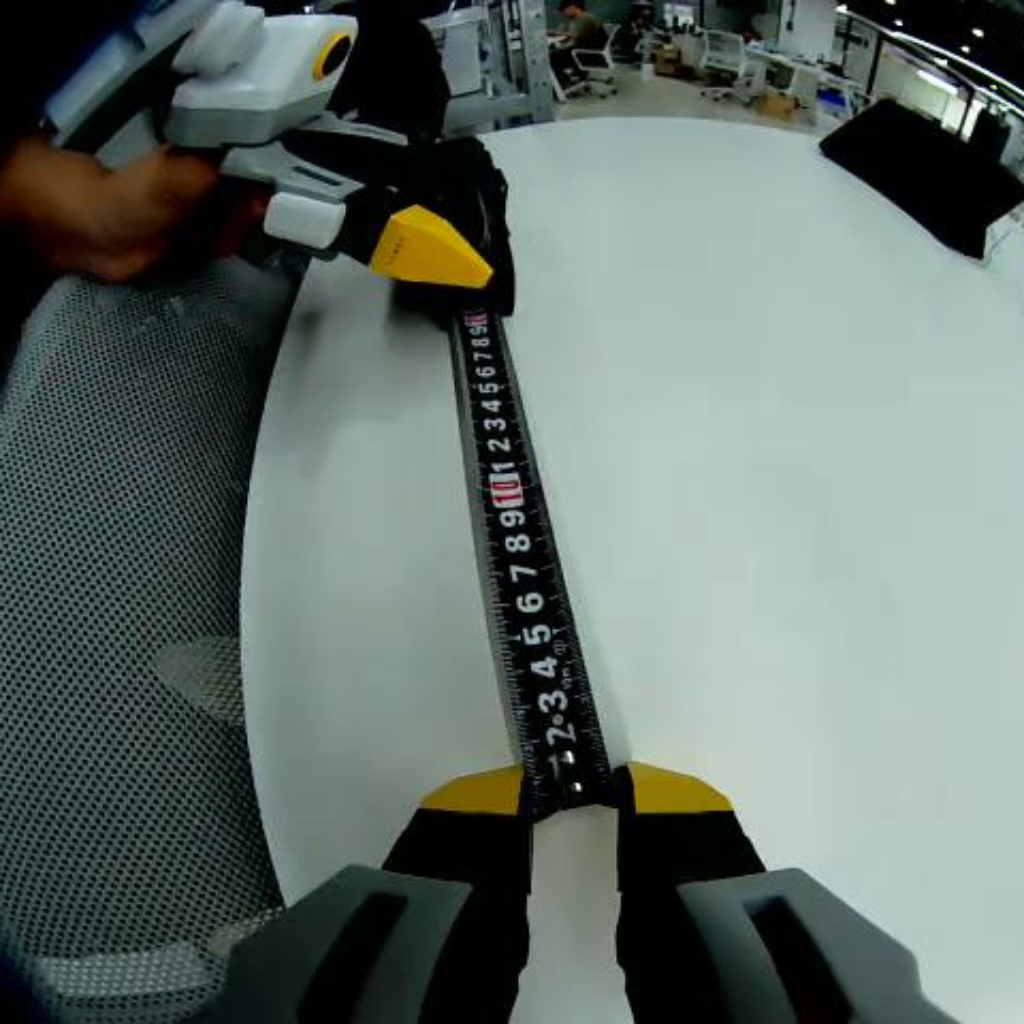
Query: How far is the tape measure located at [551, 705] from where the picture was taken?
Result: The depth is 11.3cm.
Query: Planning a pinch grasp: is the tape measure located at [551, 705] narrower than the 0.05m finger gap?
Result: yes
